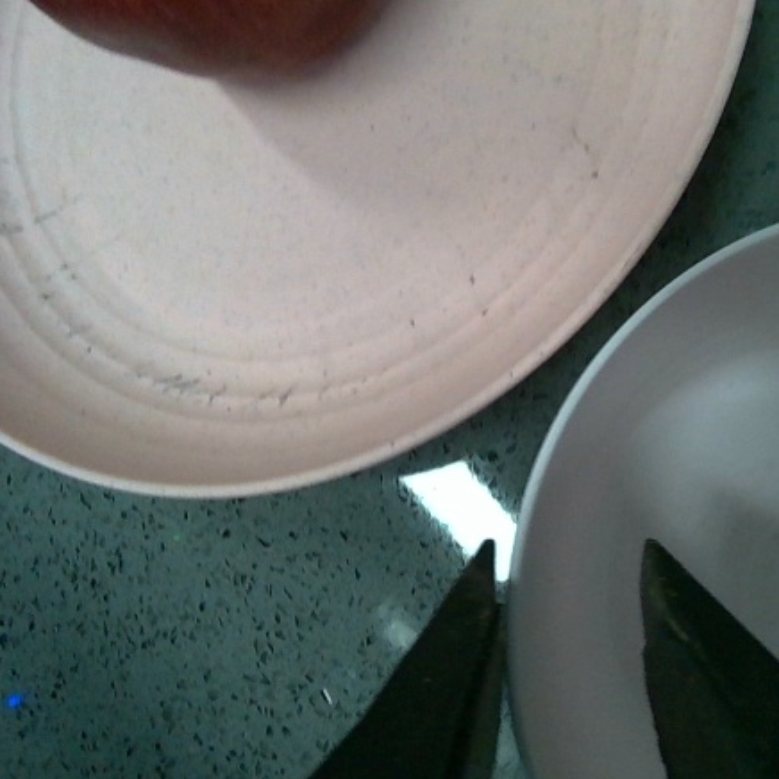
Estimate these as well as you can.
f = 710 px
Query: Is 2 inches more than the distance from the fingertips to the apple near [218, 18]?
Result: No
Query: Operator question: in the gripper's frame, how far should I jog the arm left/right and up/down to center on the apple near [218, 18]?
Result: 2.3 inches left, 2.6 inches up
